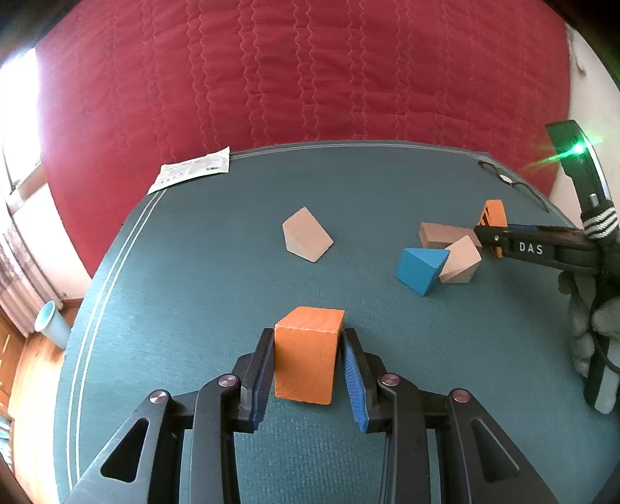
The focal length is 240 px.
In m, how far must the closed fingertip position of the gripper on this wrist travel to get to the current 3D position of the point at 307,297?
0.04

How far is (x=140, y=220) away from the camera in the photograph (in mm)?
260

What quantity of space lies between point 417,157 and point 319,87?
0.734 ft

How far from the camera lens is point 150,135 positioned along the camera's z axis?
13.46 inches

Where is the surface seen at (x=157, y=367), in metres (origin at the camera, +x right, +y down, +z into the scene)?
(-0.104, 0.064, 0.130)

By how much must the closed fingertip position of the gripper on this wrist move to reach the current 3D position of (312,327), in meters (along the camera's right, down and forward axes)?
(0.001, -0.009, -0.020)

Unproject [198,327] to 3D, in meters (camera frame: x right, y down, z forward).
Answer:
(-0.079, 0.038, 0.152)

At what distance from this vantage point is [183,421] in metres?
0.06

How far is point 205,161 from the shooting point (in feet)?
1.18

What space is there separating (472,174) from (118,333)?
20.96 inches

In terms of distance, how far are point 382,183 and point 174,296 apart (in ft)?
0.88

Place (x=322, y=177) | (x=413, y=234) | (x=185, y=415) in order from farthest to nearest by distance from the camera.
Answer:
(x=322, y=177)
(x=413, y=234)
(x=185, y=415)

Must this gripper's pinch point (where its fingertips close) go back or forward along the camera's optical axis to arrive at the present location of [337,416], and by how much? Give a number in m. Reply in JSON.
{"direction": "back", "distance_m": 0.019}

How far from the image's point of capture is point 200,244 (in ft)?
0.71

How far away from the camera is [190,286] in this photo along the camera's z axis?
17.9cm

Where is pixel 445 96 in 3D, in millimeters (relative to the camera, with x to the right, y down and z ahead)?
(299, -392, 365)

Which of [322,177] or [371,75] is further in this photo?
[371,75]

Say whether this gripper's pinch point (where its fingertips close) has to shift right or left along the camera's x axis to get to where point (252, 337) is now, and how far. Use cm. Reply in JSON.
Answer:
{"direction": "left", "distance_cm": 3.8}

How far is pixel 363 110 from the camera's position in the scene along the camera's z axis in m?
0.39

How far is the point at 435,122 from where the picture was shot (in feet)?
1.34

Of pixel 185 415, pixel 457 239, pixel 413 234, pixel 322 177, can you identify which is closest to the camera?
pixel 185 415

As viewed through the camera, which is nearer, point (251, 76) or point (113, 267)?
point (113, 267)

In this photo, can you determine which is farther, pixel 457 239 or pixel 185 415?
pixel 457 239

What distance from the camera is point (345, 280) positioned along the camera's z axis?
0.18 meters

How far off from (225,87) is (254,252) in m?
0.36

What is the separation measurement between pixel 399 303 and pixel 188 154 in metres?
0.46
